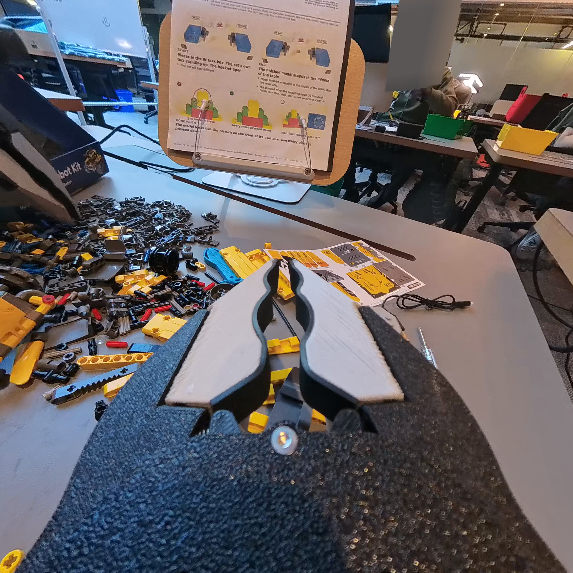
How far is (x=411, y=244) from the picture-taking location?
1.385 ft

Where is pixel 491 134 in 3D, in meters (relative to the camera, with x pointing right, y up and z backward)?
(2.528, 1.883, -2.970)

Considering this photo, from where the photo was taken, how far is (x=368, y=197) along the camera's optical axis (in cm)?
248.1

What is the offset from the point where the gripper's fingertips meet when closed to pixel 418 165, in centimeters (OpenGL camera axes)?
(78.7, 70.7, -127.9)

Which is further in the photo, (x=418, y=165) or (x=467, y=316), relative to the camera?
(x=418, y=165)

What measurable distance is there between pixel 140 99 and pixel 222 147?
17.583 ft

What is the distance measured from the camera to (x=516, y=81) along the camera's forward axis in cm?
414.6

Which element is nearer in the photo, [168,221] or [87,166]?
[168,221]

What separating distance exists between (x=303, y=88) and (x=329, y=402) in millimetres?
505

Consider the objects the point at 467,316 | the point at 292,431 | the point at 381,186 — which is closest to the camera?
the point at 292,431

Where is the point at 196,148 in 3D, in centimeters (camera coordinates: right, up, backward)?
(-15.5, 23.7, -41.2)

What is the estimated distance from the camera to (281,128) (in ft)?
1.38

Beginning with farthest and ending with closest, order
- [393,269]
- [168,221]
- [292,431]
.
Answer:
[168,221], [393,269], [292,431]

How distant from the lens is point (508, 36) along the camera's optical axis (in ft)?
13.34

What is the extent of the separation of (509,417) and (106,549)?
0.28 metres

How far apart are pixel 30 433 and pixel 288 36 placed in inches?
23.05

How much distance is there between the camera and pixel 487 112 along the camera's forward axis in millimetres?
3748

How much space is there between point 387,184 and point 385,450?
240.0 centimetres

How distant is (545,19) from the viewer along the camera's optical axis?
3823mm

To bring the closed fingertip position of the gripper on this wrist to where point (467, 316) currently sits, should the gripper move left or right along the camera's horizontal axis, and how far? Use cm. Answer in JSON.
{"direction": "right", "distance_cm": 22.0}

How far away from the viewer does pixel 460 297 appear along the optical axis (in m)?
0.32

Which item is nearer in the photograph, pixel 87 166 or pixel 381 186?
pixel 87 166

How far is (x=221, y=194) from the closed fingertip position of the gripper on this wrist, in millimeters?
407

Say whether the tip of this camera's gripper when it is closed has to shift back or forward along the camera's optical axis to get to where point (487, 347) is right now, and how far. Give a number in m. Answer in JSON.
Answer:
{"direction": "forward", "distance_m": 0.104}

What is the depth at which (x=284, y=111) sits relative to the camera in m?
0.42

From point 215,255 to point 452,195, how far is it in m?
2.04

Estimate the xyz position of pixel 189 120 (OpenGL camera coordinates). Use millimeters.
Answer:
(-166, 285, -413)
